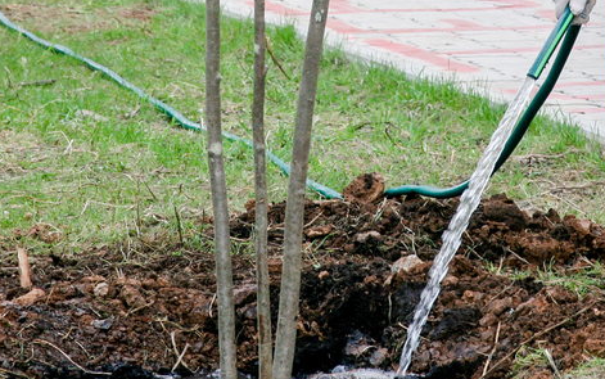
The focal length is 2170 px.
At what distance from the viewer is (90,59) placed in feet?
40.5

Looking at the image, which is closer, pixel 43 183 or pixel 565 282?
pixel 565 282

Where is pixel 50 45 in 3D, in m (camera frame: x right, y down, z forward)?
(-1.47, -0.84, 12.63)

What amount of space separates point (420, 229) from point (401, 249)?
0.22 meters

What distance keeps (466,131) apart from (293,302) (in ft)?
16.3

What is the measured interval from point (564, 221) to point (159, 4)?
25.5 ft

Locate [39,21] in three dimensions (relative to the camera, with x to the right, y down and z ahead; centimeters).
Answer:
(-173, -110, 1422)

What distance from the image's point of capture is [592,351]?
563cm

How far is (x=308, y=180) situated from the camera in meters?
8.91

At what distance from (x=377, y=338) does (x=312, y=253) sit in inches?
28.9

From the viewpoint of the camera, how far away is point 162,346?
6.33m

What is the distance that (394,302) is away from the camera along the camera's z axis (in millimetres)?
6736

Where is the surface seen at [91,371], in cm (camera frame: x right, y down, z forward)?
(-58, 50, 597)

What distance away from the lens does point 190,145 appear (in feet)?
31.6

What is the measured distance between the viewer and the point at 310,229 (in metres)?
7.65

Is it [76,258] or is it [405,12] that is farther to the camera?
[405,12]

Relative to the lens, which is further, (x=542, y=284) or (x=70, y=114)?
(x=70, y=114)

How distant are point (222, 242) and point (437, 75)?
6748 millimetres

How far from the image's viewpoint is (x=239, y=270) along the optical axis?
23.4 feet

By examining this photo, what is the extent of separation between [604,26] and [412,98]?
368 centimetres

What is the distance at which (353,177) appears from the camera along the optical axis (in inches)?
354

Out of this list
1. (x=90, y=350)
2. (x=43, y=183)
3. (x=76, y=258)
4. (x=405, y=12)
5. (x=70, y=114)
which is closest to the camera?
(x=90, y=350)

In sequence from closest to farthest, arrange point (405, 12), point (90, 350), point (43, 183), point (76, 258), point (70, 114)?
1. point (90, 350)
2. point (76, 258)
3. point (43, 183)
4. point (70, 114)
5. point (405, 12)
